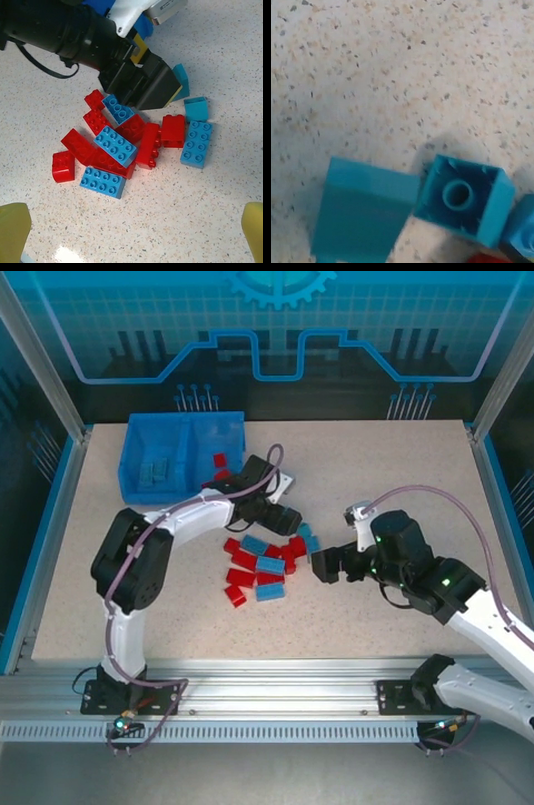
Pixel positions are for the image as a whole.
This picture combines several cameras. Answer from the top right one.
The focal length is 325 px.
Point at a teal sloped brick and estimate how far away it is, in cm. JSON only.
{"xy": [359, 214], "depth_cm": 11.4}
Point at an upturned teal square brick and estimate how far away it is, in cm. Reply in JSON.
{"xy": [466, 200], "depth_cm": 14.2}
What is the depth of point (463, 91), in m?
0.170
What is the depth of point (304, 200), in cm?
15.1
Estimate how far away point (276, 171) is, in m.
0.151
